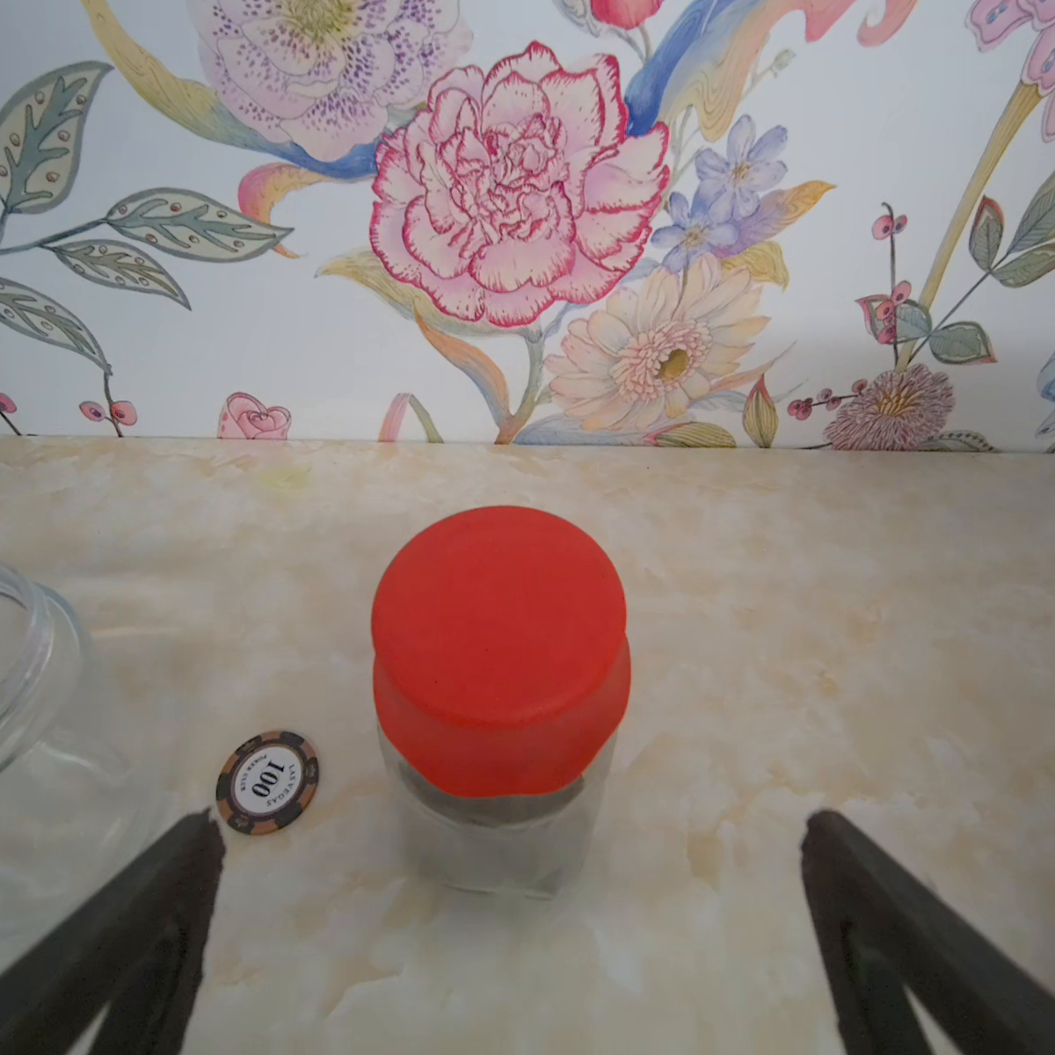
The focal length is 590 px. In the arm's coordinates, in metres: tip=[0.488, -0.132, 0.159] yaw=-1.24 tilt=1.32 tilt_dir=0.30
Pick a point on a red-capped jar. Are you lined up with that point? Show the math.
Red-capped jar: at (502, 695)
Spot straight below the gripper: (474, 1045)
Gap right in the picture ≈ -0.001 m
Gap up in the picture ≈ 0.036 m
Picture right, in the arm's axes = (cos(yaw), sin(yaw)) = (cos(-1.24), sin(-1.24)) = (0.325, -0.946)
Picture up, in the arm's axes = (-sin(yaw), cos(yaw)) = (0.946, 0.325)
Move = gap right × picture right + gap up × picture up = -0.001 × (0.325, -0.946) + 0.036 × (0.946, 0.325) = (0.034, 0.013) m
Target = tip + move = (0.488, -0.132) + (0.034, 0.013) = (0.522, -0.119) m
Length of the move = √(0.034² + 0.013²) = 0.036 m
Lined up (within 0.02 m)? 0.036 ≥ 0.02, so no
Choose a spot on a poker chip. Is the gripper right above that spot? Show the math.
Poker chip: at (269, 783)
Spot straight below the gripper: (474, 1045)
Gap right in the picture ≈ -0.088 m
Gap up in the picture ≈ 0.078 m
Picture right, in the arm's axes = (cos(yaw), sin(yaw)) = (cos(-1.24), sin(-1.24)) = (0.325, -0.946)
Picture up, in the arm's axes = (-sin(yaw), cos(yaw)) = (0.946, 0.325)
Move = gap right × picture right + gap up × picture up = -0.088 × (0.325, -0.946) + 0.078 × (0.946, 0.325) = (0.045, 0.109) m
Target = tip + move = (0.488, -0.132) + (0.045, 0.109) = (0.533, -0.023) m
Length of the move = √(0.045² + 0.109²) = 0.118 m
Lined up (within 0.02 m)? 0.118 ≥ 0.02, so no
